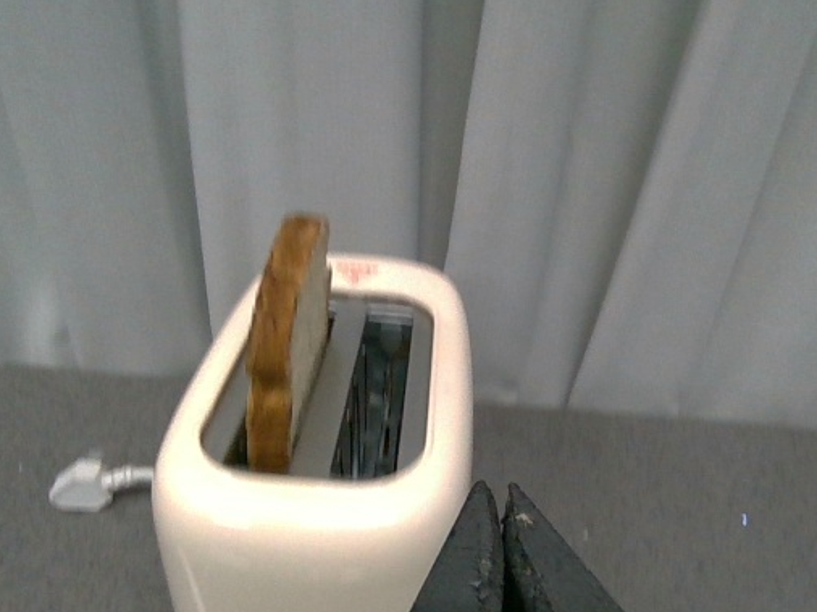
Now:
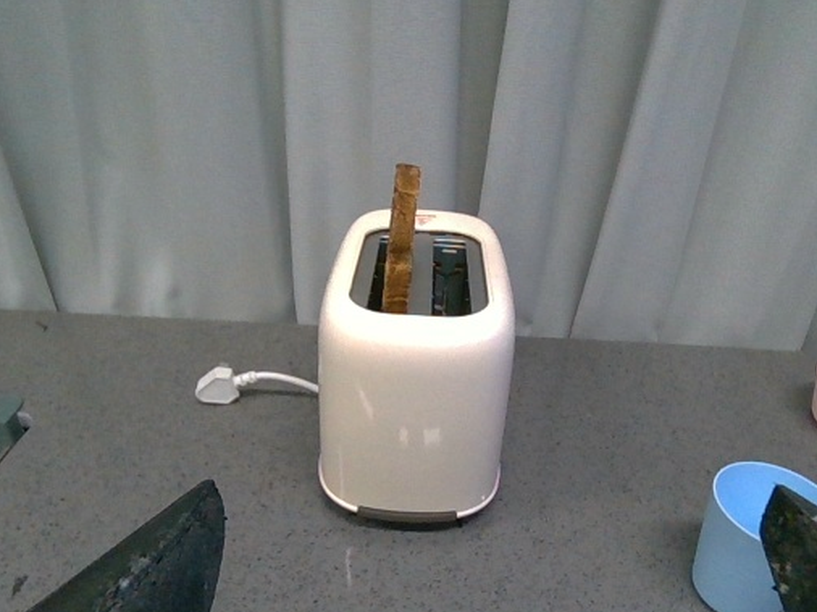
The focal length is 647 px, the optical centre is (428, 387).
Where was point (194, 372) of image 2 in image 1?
[64, 455]
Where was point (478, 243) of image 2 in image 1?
[431, 317]
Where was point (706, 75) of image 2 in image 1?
[770, 74]
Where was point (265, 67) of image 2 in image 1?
[157, 46]
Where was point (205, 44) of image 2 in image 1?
[64, 11]
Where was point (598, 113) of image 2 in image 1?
[614, 123]
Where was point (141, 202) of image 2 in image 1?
[7, 222]
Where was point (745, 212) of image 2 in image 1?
[806, 260]
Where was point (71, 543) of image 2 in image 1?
out of view
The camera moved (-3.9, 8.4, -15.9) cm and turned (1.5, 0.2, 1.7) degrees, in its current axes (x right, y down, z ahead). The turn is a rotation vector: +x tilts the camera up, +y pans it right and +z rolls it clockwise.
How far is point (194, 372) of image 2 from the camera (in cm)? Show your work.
Match in image 1: (64, 455)
Lens distortion: small
Without the rotation = (64, 455) rotated by (-1.5, -0.2, -1.7) degrees = (62, 483)
Disparity in x = 62 − 194 = -132 px
Pixels from centre = 62 − 428 = -366 px
Depth = (focal length × move right − pixels from centre × move ahead) / disparity = (647 × (-3.9) − (-366) × (-15.9)) / (-132) = (-2523.3 − 5819.4) / (-132) = -8342.7 / (-132) = 63.2 cm
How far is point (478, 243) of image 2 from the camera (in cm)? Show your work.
Match in image 1: (431, 317)
Lens distortion: small
Without the rotation = (431, 317) rotated by (-1.5, -0.2, -1.7) degrees = (427, 334)
Disparity in y = 334 − 243 = 91 px
Pixels from centre = 334 − 387 = -53 px
Depth = (focal length × move down − pixels from centre × move ahead) / disparity = (647 × 8.4 − (-53) × (-15.9)) / 91 = (5434.8 − 842.7) / 91 = 4592.1 / 91 = 50.5 cm
